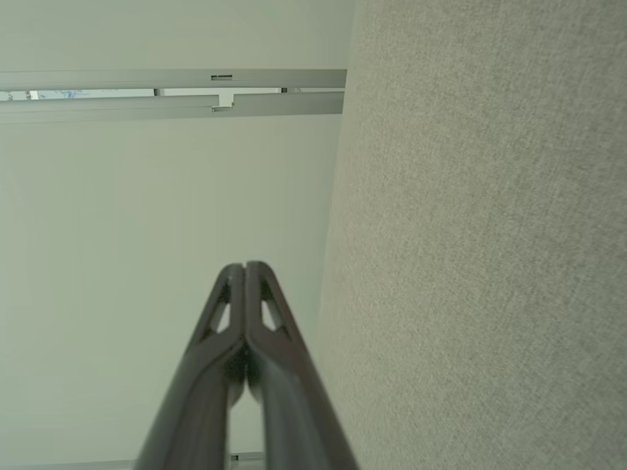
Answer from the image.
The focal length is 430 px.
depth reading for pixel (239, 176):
0.800 m
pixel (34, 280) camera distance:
0.784 m
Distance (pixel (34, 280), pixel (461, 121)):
0.844 m
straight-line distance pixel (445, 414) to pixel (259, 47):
0.624 m
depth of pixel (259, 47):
0.709 m
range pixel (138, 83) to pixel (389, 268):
0.556 m
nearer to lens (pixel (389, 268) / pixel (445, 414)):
pixel (445, 414)
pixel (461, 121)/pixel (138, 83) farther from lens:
pixel (138, 83)
